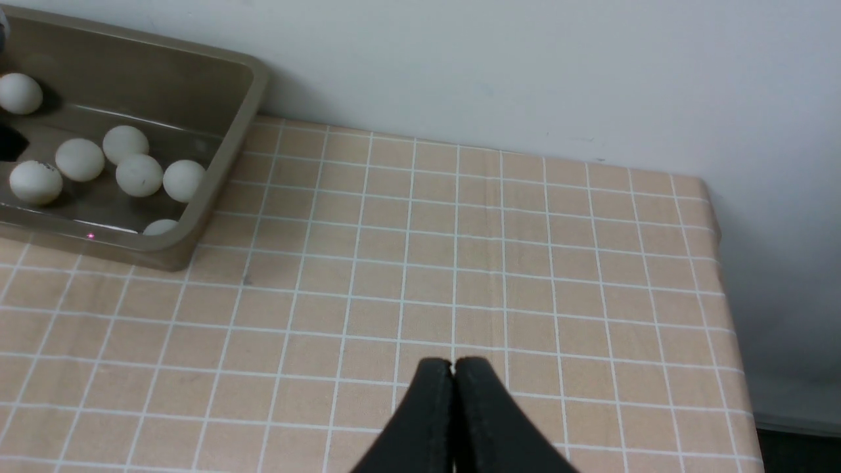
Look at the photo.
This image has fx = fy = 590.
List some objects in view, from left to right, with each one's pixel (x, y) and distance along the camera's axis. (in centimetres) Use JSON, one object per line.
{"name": "white ball", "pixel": [20, 94], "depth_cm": 58.5}
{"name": "white ball", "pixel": [34, 182], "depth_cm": 53.2}
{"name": "white ball", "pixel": [80, 159], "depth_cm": 54.3}
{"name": "white ball", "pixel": [121, 142], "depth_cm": 55.4}
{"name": "white ball", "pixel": [138, 175], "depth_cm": 54.2}
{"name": "white ball", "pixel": [163, 226], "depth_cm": 52.4}
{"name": "white ball", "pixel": [181, 180], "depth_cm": 54.5}
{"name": "brown tray", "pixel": [200, 103], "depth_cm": 59.8}

